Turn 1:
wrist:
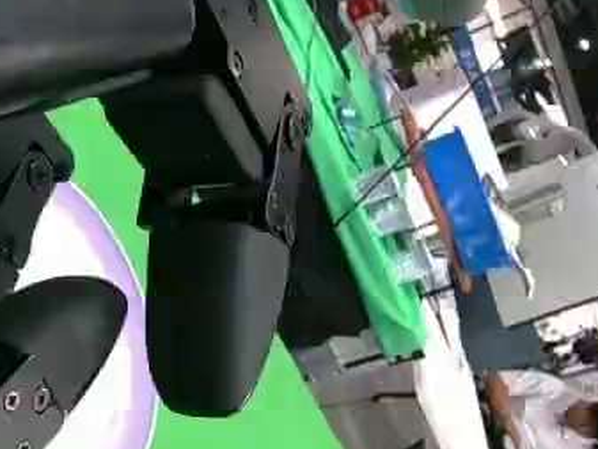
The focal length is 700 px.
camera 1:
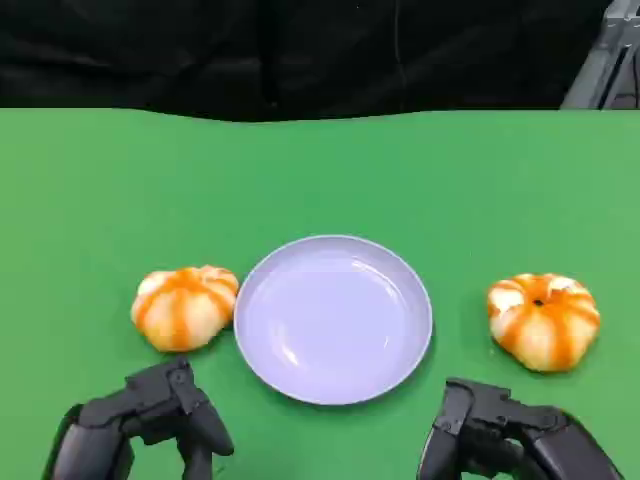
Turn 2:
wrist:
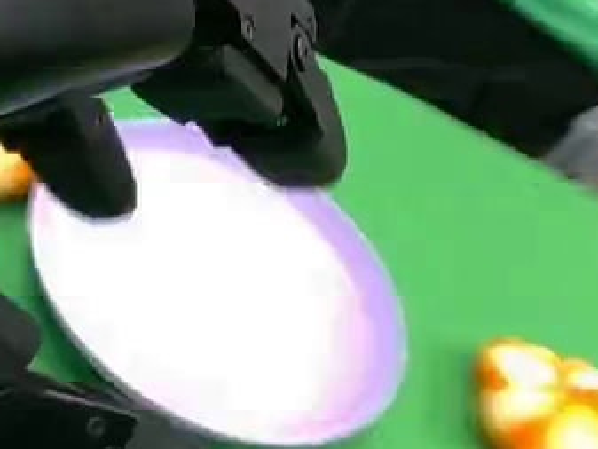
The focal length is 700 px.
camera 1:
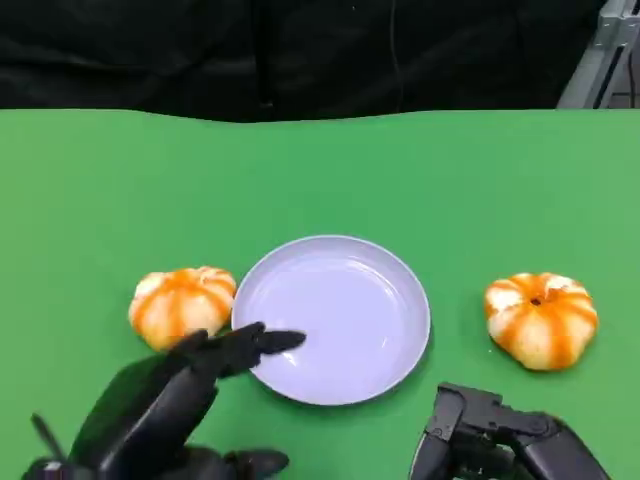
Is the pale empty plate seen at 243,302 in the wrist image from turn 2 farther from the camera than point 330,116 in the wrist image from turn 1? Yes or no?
no

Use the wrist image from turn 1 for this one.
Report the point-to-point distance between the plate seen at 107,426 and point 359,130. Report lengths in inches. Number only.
32.4

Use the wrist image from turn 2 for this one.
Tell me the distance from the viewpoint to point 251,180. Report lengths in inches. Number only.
16.7

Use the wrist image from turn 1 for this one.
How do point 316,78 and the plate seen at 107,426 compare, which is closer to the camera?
plate seen at 107,426

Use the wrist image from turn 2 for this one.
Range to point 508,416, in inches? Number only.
14.7

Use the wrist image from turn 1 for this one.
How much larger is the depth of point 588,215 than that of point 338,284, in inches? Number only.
24.8

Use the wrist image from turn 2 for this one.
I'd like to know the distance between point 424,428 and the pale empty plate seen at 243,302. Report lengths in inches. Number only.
4.4

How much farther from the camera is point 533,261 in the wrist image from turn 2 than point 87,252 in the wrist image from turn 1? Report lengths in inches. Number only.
4.0

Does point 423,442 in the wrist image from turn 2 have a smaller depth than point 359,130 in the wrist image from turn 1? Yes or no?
yes

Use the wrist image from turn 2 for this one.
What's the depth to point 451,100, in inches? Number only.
37.0

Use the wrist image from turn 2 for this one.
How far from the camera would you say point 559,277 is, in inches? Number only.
21.4

